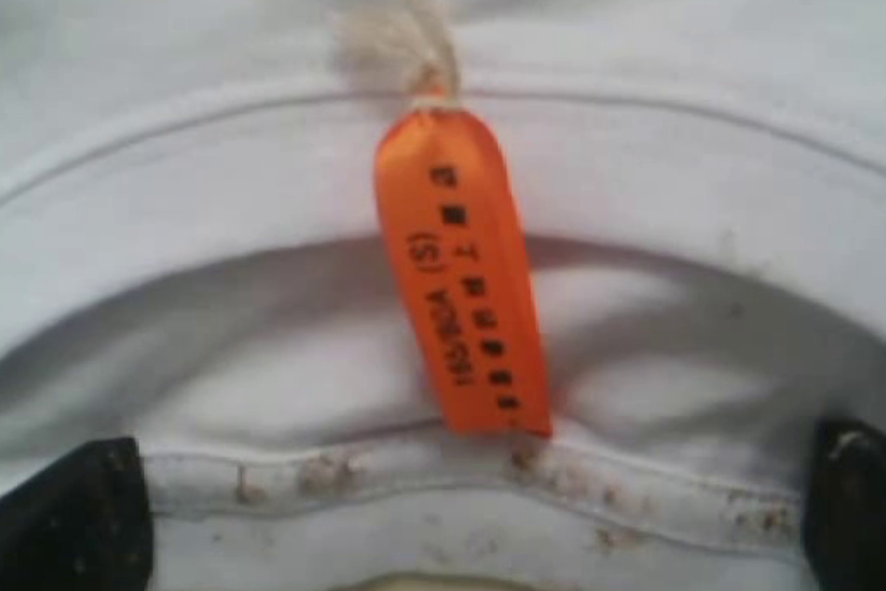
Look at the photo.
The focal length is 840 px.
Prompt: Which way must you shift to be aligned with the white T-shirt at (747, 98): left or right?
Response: right

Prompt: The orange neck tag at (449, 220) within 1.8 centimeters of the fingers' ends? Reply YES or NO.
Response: NO

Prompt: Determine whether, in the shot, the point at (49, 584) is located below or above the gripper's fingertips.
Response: below

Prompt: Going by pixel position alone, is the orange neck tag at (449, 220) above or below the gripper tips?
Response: above

